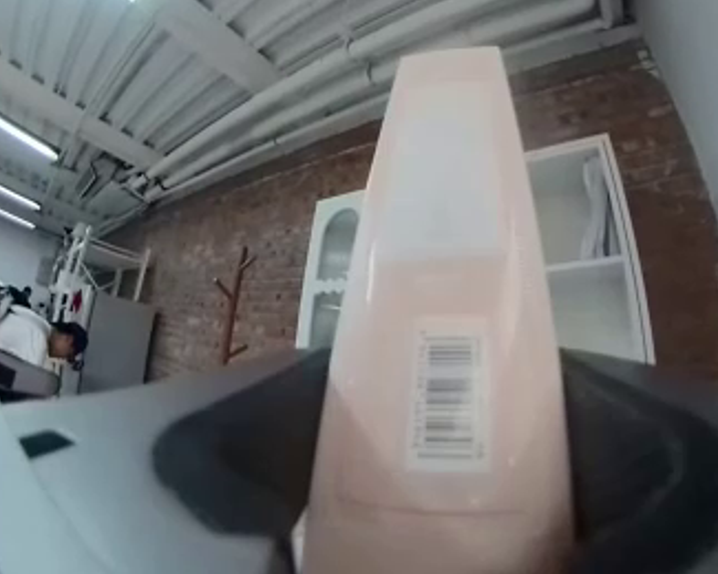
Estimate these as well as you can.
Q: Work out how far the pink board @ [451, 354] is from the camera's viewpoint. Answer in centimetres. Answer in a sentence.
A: The z-distance from the camera to the pink board @ [451, 354] is 8.4 cm.
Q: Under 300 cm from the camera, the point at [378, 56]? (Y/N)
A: Y
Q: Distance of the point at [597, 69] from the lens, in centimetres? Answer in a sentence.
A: The depth of the point at [597, 69] is 87.6 cm.
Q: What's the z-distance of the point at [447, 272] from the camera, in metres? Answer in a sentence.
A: The point at [447, 272] appears at a camera distance of 0.095 m.
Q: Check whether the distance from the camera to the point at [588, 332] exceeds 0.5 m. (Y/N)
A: Y
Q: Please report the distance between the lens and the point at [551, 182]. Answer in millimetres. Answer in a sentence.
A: The camera is separated from the point at [551, 182] by 810 mm.
